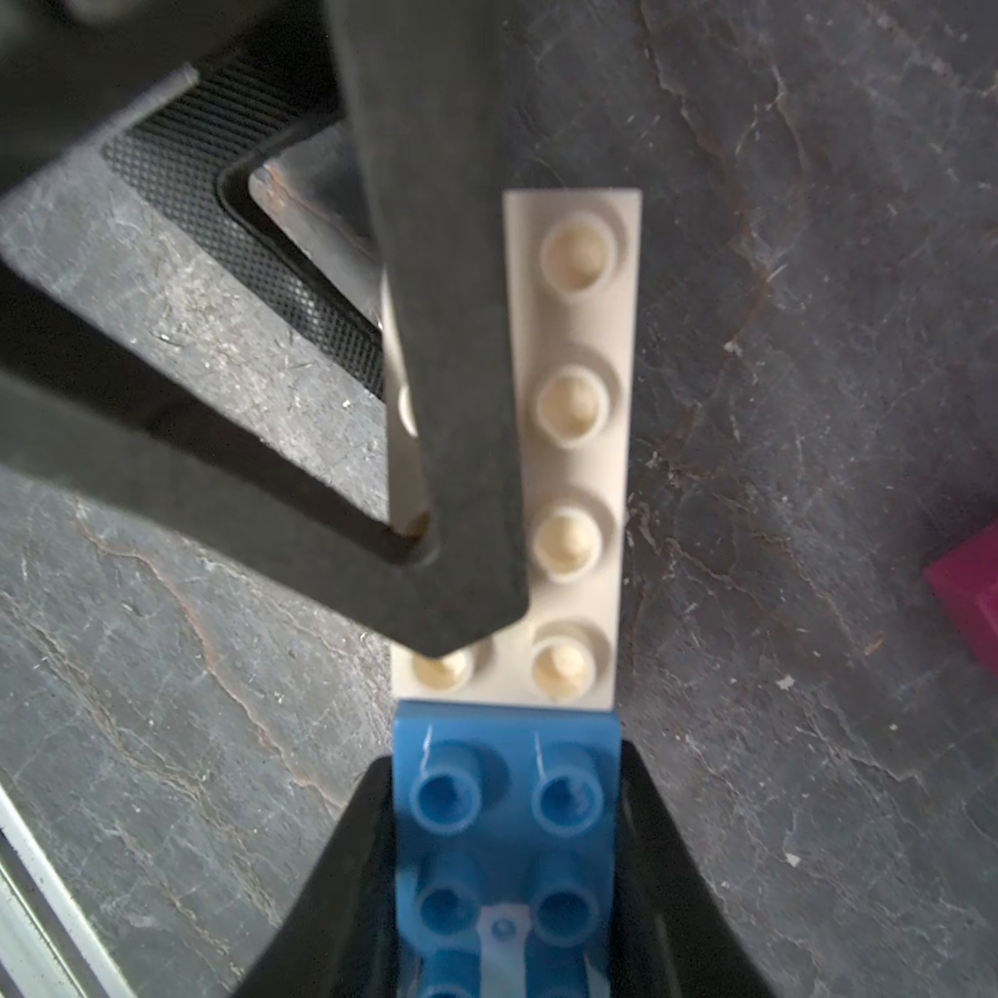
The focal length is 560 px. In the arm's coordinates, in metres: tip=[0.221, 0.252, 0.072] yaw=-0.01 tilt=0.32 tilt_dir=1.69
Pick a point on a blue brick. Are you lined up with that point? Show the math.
Blue brick: pixel (506, 831)
Spot straight below the gripper: (493, 801)
Error right in the picture ≈ 0.002 m
Error up in the picture ≈ 0.011 m (measured parallel to the ground, though from here the point appears below the landing spot)
Picture right, in the arm's axes = (cos(yaw), sin(yaw)) = (cos(-0.01), sin(-0.01)) = (1.000, -0.010)
Picture up, in the arm's axes = (-sin(yaw), cos(yaw)) = (0.010, 1.000)
Move = error right × picture right + error up × picture up = 0.002 × (1.000, -0.010) + 0.011 × (0.010, 1.000) = (0.002, 0.011) m
Target = tip + move = (0.221, 0.252) + (0.002, 0.011) = (0.223, 0.263) m
Distance to move = √(0.002² + 0.011²) = 0.011 m
Lined up (within 0.02 m)? 0.011 < 0.02, so yes
